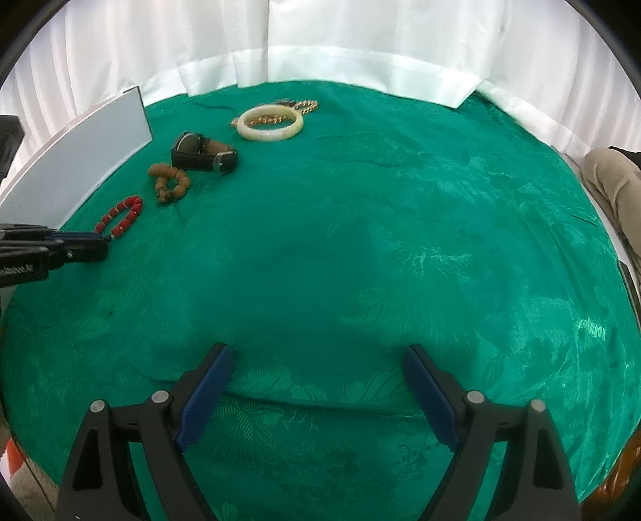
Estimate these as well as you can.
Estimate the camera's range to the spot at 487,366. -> The depth is 11.5 centimetres.
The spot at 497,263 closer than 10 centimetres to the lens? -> no
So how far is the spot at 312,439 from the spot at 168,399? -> Looks like 6.8 centimetres.
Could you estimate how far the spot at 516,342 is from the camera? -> About 12.1 centimetres from the camera.
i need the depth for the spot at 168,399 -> It's 6.5 centimetres away.
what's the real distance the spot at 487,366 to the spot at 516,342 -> I get 3.2 centimetres.
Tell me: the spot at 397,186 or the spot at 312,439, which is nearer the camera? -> The nearer one is the spot at 312,439.
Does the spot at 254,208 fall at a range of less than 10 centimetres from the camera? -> no
